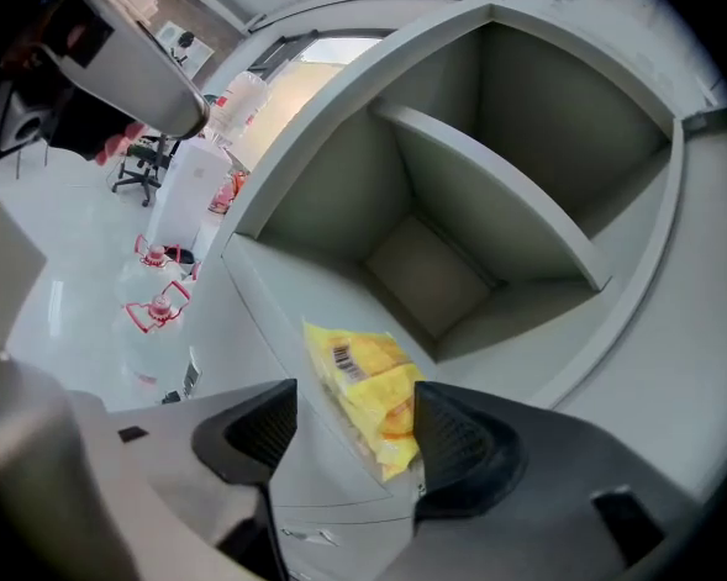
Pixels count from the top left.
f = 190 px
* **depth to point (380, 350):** 12.5 cm
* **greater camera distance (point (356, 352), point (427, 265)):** point (427, 265)
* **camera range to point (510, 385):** 12.3 cm
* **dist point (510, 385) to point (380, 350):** 11.6 cm
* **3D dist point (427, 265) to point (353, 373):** 41.8 cm
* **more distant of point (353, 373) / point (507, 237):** point (507, 237)
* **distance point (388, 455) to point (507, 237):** 26.3 cm
